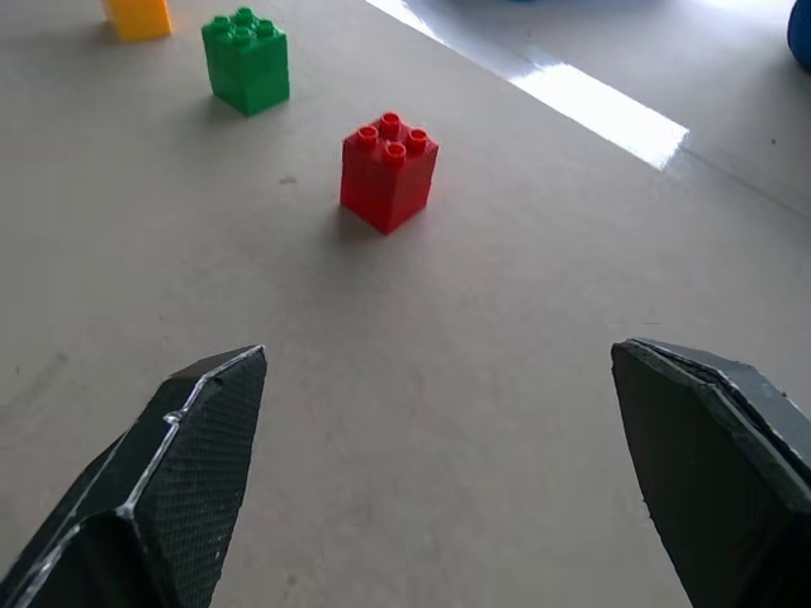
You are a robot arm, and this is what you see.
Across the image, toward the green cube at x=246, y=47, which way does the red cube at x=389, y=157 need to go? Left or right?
left
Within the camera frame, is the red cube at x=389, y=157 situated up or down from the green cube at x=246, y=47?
down
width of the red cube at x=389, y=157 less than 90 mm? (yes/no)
yes
